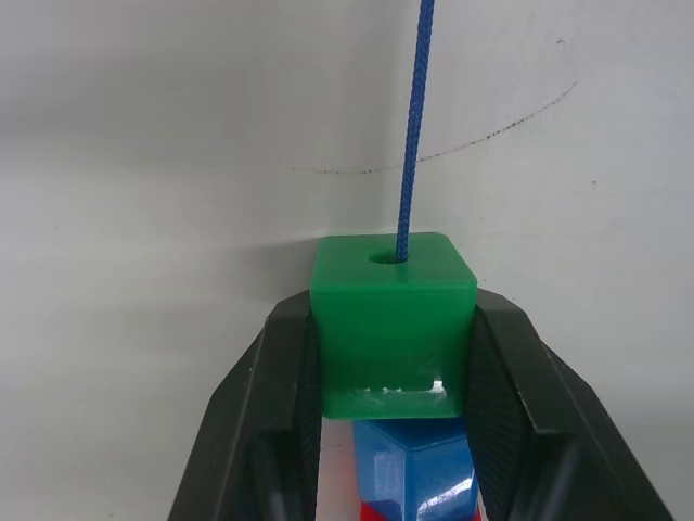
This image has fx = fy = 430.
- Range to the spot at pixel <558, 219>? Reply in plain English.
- Relative to the camera, the spot at pixel <558, 219> sits at a depth of 0.102m.
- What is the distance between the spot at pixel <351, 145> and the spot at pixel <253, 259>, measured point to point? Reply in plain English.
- The distance separating the spot at pixel <351, 145> and the spot at pixel <253, 259> is roughly 0.036m.
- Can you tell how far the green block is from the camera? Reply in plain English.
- The camera's distance to the green block comes out to 0.076m.
